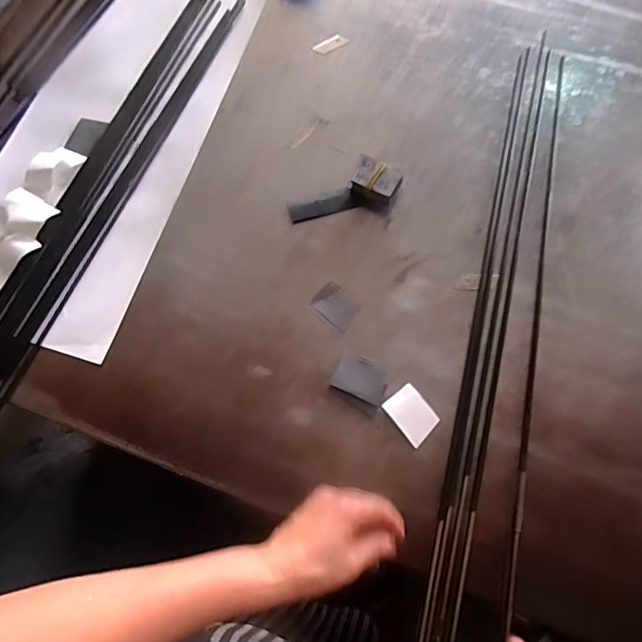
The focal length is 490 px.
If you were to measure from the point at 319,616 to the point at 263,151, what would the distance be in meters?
0.62

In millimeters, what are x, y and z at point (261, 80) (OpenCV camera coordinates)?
(-79, -318, 655)

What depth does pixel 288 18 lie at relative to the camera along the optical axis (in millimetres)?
688

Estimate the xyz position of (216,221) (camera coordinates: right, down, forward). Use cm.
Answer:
(-12.7, -12.1, 60.0)

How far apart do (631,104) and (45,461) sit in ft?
4.92

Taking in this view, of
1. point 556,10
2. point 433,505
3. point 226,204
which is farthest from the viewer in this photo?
point 556,10

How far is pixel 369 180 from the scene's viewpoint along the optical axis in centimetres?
57.8

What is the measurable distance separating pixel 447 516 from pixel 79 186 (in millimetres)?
571

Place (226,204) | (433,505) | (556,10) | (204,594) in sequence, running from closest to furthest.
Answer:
(204,594) → (433,505) → (226,204) → (556,10)

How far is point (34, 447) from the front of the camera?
1328 mm

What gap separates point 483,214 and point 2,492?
141.3cm

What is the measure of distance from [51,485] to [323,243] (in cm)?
121.5

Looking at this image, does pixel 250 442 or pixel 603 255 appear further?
pixel 603 255

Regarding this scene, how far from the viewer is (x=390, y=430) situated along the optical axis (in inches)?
20.25

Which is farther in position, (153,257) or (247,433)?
(153,257)

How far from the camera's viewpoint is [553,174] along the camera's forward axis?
1.972 feet

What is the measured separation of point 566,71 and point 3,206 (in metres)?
0.73

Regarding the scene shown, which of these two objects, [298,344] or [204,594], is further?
[298,344]

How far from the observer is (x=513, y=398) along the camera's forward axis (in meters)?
0.52

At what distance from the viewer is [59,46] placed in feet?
2.21

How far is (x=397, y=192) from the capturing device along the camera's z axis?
600 mm

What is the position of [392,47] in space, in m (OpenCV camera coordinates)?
(0.096, -0.368, 0.665)

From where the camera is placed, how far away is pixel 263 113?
0.64 m
